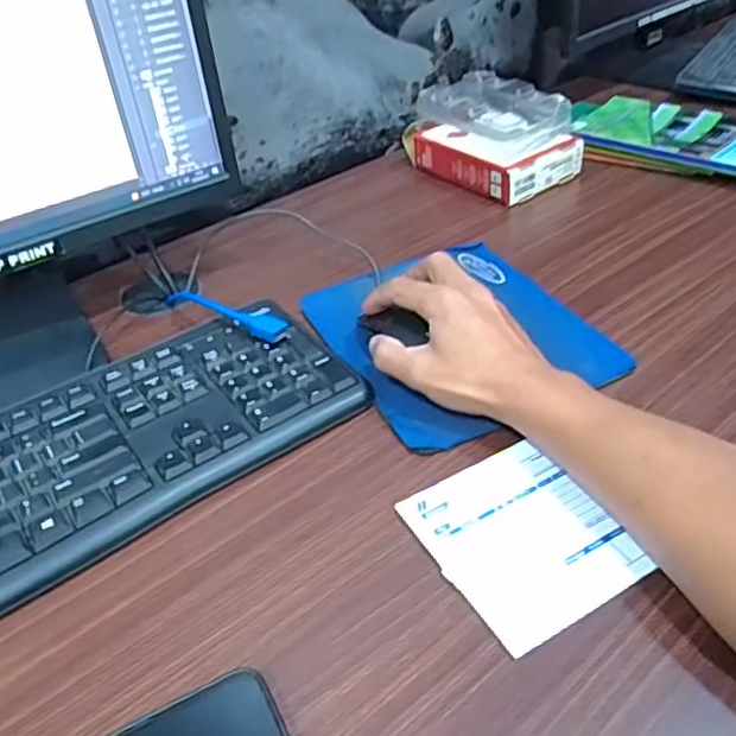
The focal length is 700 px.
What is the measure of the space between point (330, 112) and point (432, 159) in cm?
13.3

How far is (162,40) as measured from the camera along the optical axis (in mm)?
508

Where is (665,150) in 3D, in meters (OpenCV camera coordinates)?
(0.299, -0.219, 0.706)

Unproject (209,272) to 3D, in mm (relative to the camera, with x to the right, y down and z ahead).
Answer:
(-142, -85, 627)

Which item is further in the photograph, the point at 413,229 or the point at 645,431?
the point at 413,229

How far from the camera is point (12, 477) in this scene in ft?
1.383

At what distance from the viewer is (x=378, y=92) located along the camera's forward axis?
81.4 cm

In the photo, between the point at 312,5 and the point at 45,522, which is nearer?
the point at 45,522

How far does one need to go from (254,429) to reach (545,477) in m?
0.179

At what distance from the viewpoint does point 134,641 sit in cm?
35.3

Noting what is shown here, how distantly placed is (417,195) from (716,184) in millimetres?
295

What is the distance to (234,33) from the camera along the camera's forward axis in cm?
67.8

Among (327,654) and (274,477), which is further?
(274,477)

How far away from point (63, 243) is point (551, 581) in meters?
0.416

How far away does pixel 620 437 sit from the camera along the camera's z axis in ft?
1.173

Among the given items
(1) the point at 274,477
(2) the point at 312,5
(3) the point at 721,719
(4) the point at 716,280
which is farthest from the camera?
(2) the point at 312,5

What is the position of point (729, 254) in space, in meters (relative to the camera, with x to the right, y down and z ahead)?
(0.301, -0.094, 0.585)

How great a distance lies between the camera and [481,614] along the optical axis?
1.134 feet

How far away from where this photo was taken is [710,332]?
50.0 centimetres

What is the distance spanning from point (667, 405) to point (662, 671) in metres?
0.187

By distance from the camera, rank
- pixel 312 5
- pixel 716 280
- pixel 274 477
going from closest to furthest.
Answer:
1. pixel 274 477
2. pixel 716 280
3. pixel 312 5

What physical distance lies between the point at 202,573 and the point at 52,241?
288 mm

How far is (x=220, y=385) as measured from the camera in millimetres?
475
